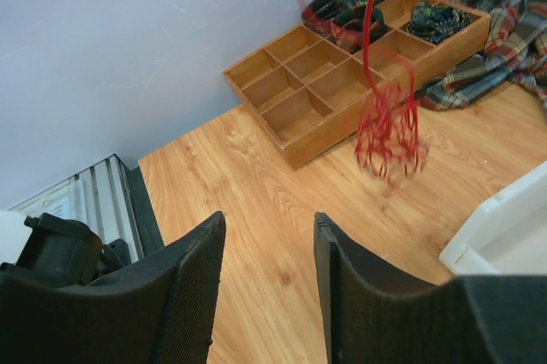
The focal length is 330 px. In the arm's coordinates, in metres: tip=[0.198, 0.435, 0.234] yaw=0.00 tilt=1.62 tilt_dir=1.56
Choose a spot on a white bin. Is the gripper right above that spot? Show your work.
White bin: at (537, 231)
Going straight down, the gripper lands at: (333, 356)
Offset right in the picture ~ 0.218 m
Offset up in the picture ~ 0.100 m
Picture right, in the arm's axes = (cos(yaw), sin(yaw)) = (cos(0.00), sin(0.00)) = (1.000, 0.000)
Picture up, in the arm's axes = (-sin(yaw), cos(yaw)) = (0.000, 1.000)
Move = offset right * picture right + offset up * picture up = 0.218 * (1.000, 0.000) + 0.100 * (0.000, 1.000) = (0.218, 0.100) m
Target = tip + move = (0.198, 0.435) + (0.218, 0.100) = (0.416, 0.535) m
Length of the move = sqrt(0.218**2 + 0.100**2) = 0.240 m
Lined up (within 0.02 m)? 0.240 >= 0.02, so no
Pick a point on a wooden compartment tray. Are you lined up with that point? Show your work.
Wooden compartment tray: at (299, 83)
Going straight down, the gripper lands at: (333, 356)
Offset right in the picture ~ -0.007 m
Offset up in the picture ~ 0.376 m
Picture right, in the arm's axes = (cos(yaw), sin(yaw)) = (cos(0.00), sin(0.00)) = (1.000, 0.000)
Picture up, in the arm's axes = (-sin(yaw), cos(yaw)) = (0.000, 1.000)
Move = offset right * picture right + offset up * picture up = -0.007 * (1.000, 0.000) + 0.376 * (0.000, 1.000) = (-0.007, 0.376) m
Target = tip + move = (0.198, 0.435) + (-0.007, 0.376) = (0.191, 0.811) m
Length of the move = sqrt((-0.007)**2 + 0.376**2) = 0.376 m
Lined up (within 0.02 m)? 0.376 >= 0.02, so no
